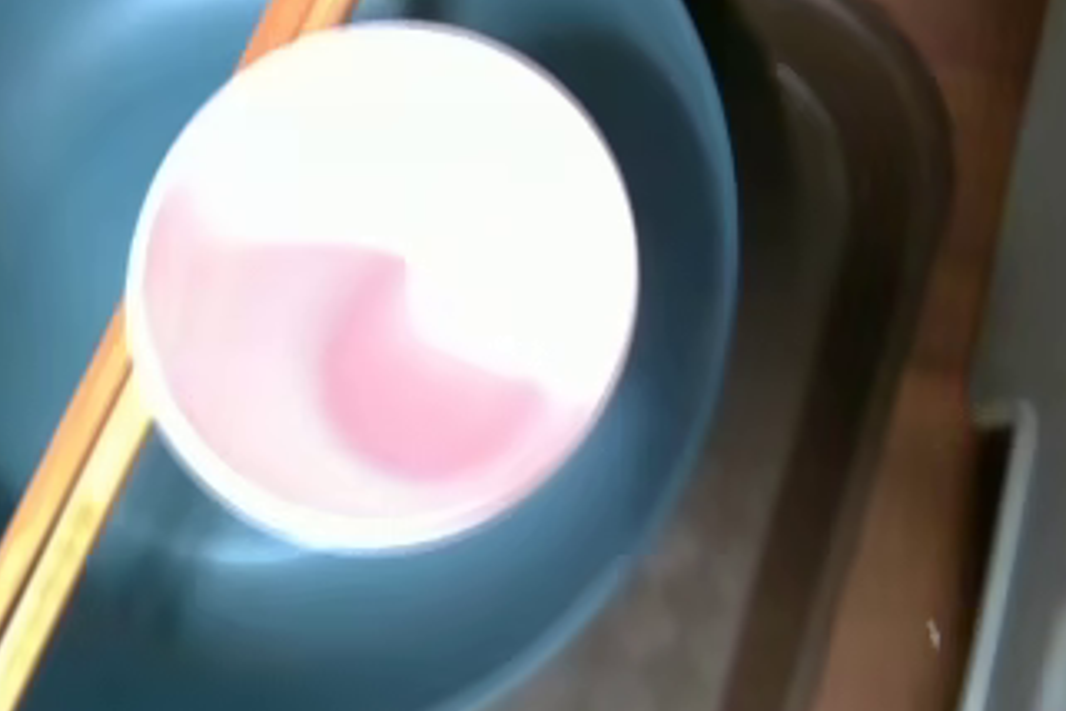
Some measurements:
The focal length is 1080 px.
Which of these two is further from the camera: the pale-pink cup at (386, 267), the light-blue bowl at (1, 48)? light-blue bowl
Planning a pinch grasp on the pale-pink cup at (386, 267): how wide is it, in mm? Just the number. 75
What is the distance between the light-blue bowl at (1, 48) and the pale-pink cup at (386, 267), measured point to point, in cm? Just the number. 14.1
